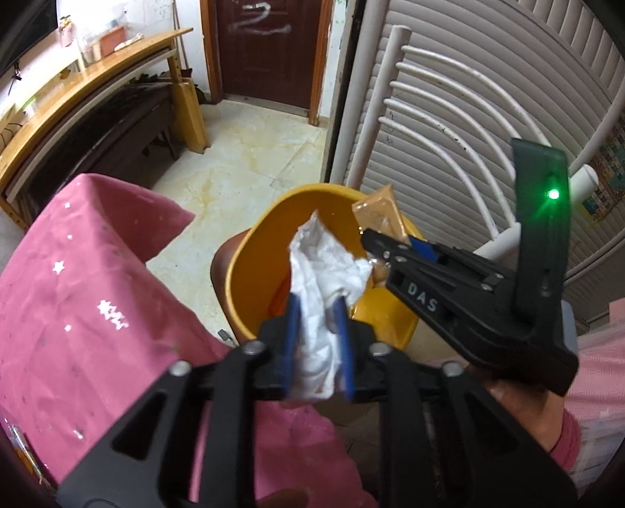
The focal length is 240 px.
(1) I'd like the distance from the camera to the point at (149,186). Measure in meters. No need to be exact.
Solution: Approximately 1.07 m
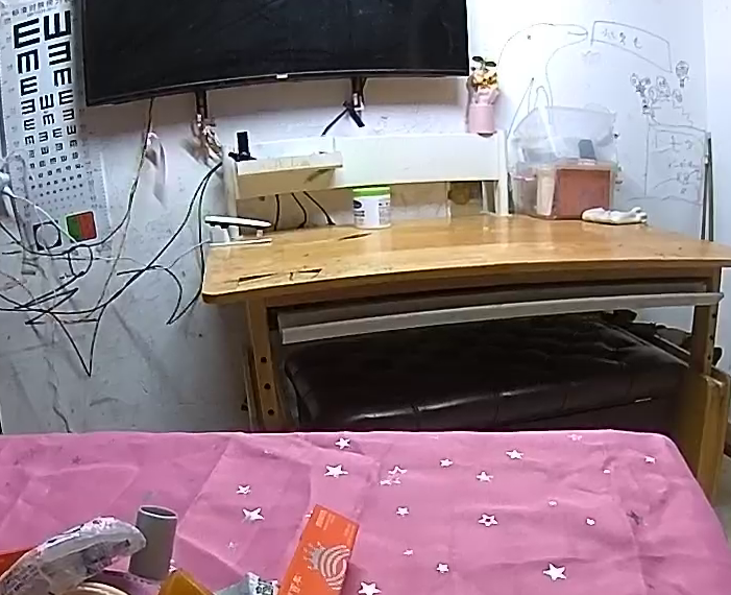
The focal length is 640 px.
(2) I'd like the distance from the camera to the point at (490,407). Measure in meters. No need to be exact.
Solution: Approximately 1.20 m
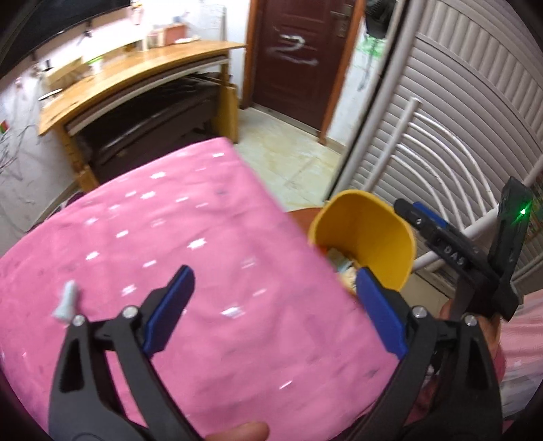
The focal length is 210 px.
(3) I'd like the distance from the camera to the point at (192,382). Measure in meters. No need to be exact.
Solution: Approximately 0.12 m
